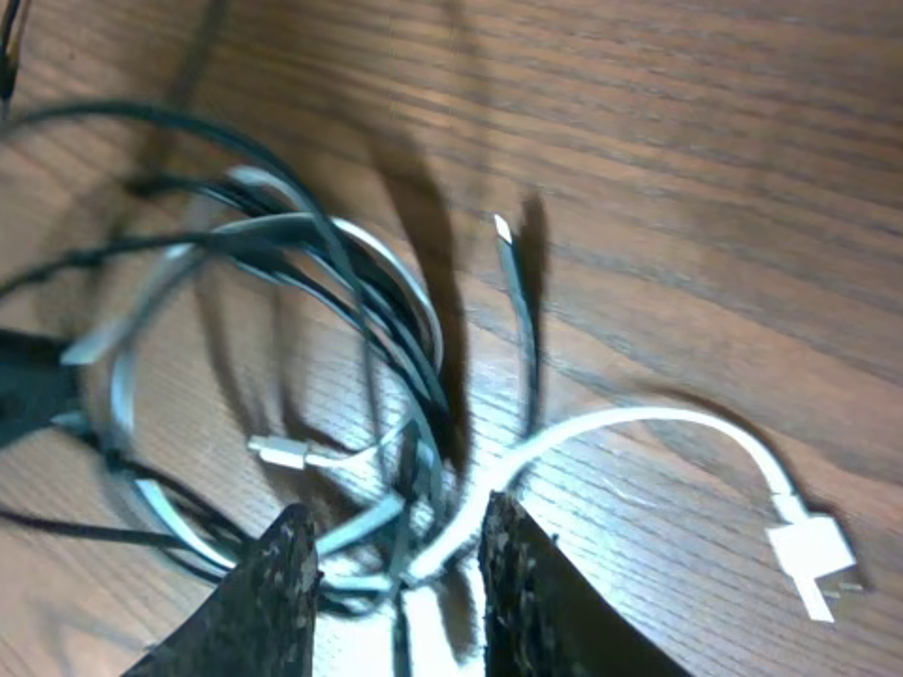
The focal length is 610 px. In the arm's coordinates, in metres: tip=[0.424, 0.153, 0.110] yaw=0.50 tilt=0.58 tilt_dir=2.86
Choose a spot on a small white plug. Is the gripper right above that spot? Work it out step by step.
Small white plug: at (813, 551)
Going straight down, the gripper lands at: (537, 433)
Error right in the picture ≈ 0.077 m
Error up in the picture ≈ -0.027 m
Picture right, in the arm's axes = (cos(yaw), sin(yaw)) = (cos(0.50), sin(0.50)) = (0.878, 0.479)
Picture up, in the arm's axes = (-sin(yaw), cos(yaw)) = (-0.479, 0.878)
Move = error right * picture right + error up * picture up = 0.077 * (0.878, 0.479) + (-0.027) * (-0.479, 0.878) = (0.081, 0.013) m
Goal = tip + move = (0.424, 0.153) + (0.081, 0.013) = (0.505, 0.166) m
Distance to move = sqrt(0.081^2 + 0.013^2) = 0.082 m
Lined up (within 0.02 m)? 0.082 >= 0.02, so no
